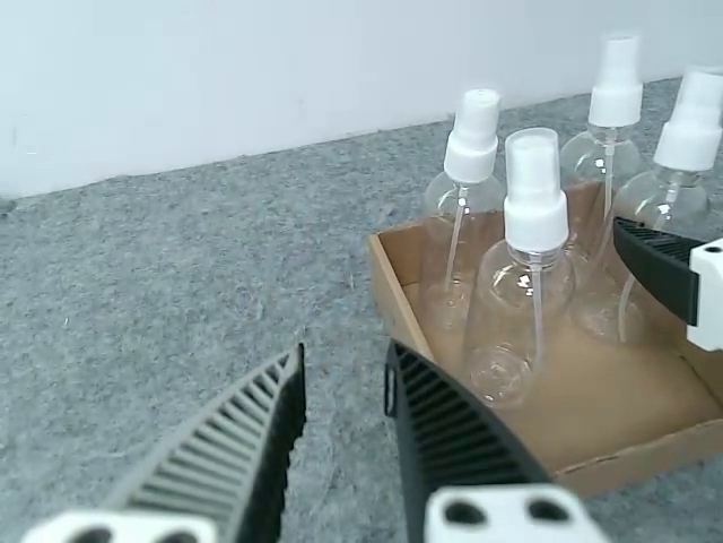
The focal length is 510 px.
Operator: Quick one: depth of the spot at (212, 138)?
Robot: 53.1 cm
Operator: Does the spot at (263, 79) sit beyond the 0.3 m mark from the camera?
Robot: Yes
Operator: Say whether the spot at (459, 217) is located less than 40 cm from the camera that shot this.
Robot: Yes
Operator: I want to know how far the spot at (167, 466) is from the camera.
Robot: 8.6 cm
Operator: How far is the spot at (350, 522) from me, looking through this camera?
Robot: 27.6 cm
